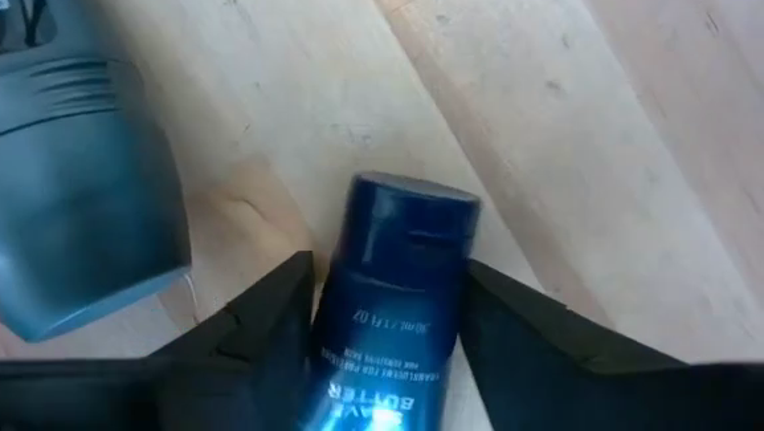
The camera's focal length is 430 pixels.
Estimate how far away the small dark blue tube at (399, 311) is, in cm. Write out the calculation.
Physical size ≈ 2.9 cm
Endpoints: (321, 298), (458, 321)
Size in pixels = √((458 − 321)² + (321 − 298)²) = 139 px
Distance from the camera = focal length × physical size / size in pixels = 430 × 2.9 / 139 = 9.0 cm
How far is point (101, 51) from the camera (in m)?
0.084
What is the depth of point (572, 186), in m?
0.112
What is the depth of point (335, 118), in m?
0.111
